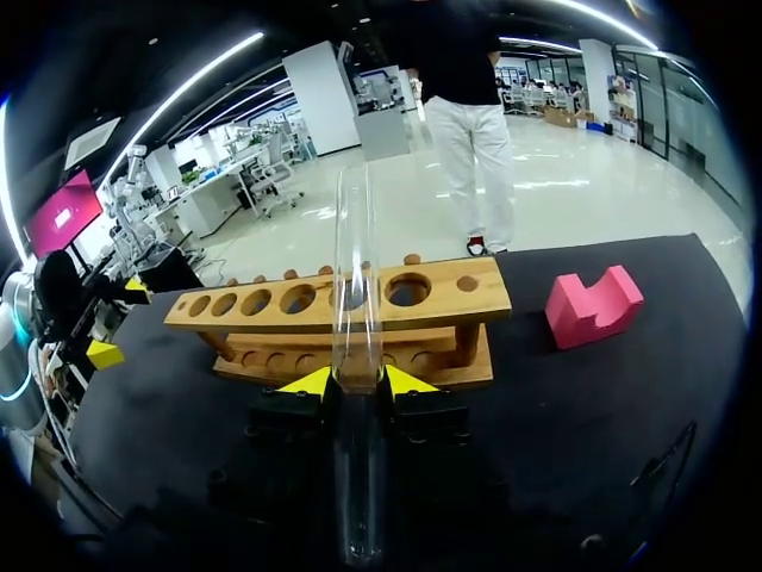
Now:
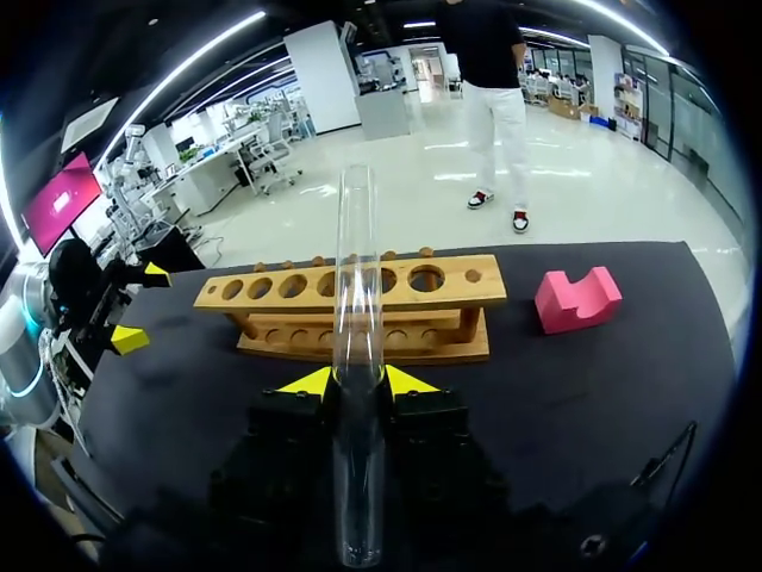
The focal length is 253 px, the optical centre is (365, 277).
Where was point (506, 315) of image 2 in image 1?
[511, 330]
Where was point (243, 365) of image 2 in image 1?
[224, 387]
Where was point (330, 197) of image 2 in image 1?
[330, 218]
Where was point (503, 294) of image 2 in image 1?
[506, 305]
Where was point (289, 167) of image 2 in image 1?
[291, 189]
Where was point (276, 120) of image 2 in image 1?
[277, 142]
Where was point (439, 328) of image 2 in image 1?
[433, 350]
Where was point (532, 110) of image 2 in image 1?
[529, 121]
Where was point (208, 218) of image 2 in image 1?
[211, 241]
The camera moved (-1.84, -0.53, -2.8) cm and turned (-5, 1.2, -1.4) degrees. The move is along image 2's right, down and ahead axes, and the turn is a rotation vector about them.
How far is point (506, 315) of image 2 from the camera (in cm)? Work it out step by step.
Same point in image 1: (511, 330)
Lens distortion: too large to triangulate
Depth by eye ≈ 20.4 cm
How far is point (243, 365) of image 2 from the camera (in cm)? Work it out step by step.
Same point in image 1: (224, 387)
Lens distortion: too large to triangulate
Depth by eye ≈ 23.2 cm
